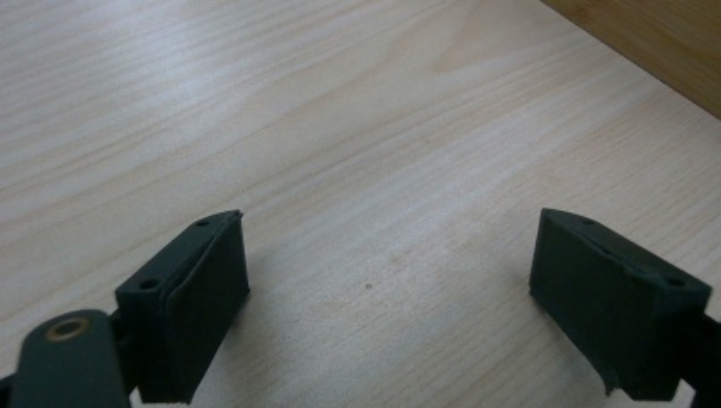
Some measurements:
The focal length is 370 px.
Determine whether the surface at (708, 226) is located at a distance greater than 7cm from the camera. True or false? true
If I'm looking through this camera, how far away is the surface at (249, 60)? About 14.7cm.
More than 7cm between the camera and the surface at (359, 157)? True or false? true
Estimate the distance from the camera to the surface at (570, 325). Roughly 7.8cm.
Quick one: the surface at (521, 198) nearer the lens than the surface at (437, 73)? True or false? true
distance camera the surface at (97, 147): Approximately 12.5cm.
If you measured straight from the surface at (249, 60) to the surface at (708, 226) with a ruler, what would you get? Somewhere around 16.9cm.
